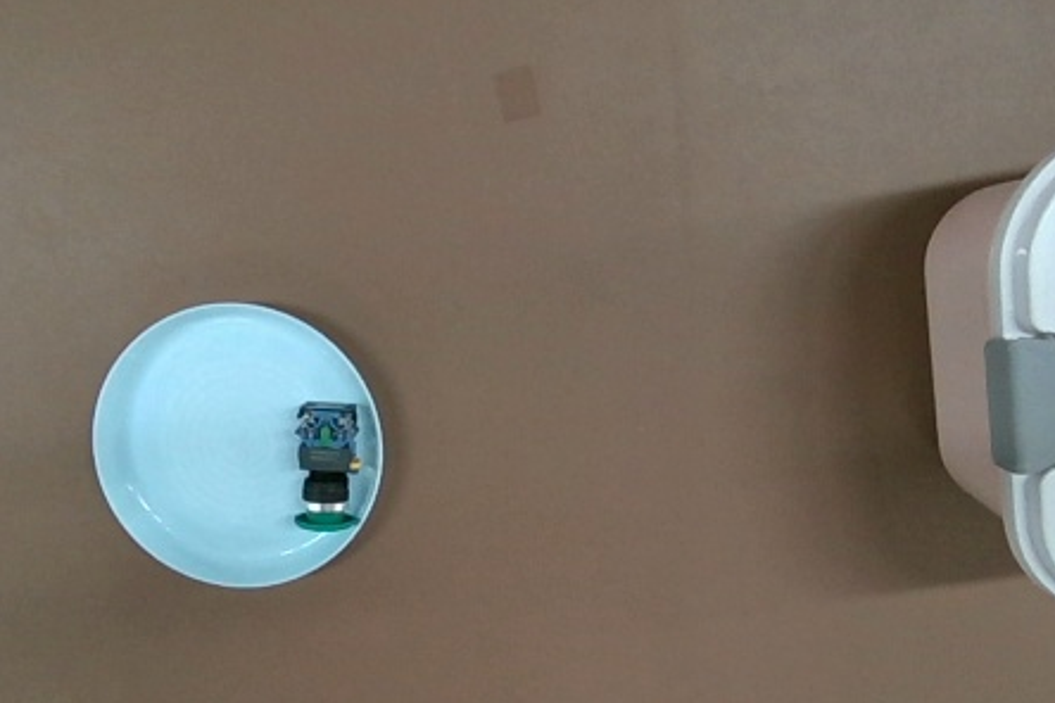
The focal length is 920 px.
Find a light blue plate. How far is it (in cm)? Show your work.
Location: (196, 445)
Endpoints: (238, 305), (238, 585)
Size in pixels = 585 - 305 = 280 px
Physical size: about 18.2 cm
Distance = focal length * physical size / size in pixels = 920 * 18.2 / 280 = 59.8 cm
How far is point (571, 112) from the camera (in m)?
0.551
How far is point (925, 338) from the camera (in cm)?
56.9
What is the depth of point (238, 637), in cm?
62.5
